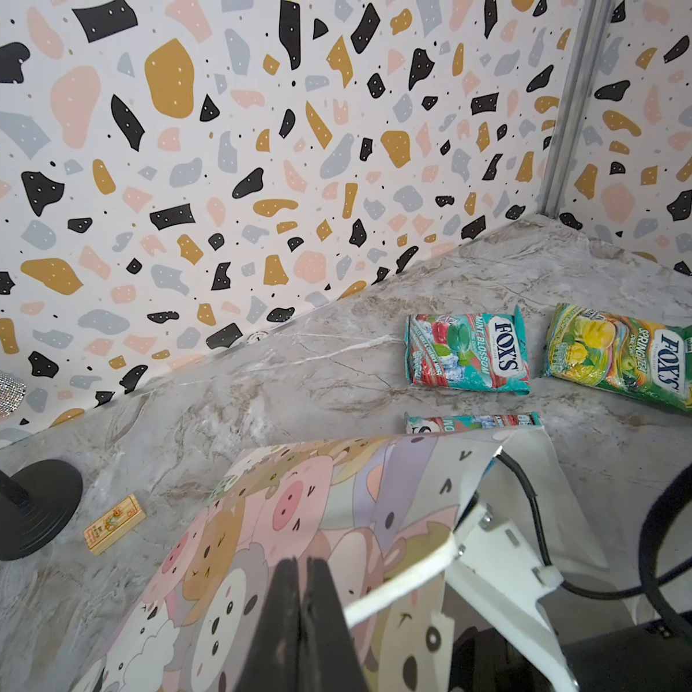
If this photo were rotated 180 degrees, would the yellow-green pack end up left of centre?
Yes.

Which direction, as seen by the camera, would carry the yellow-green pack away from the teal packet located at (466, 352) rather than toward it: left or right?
Right.

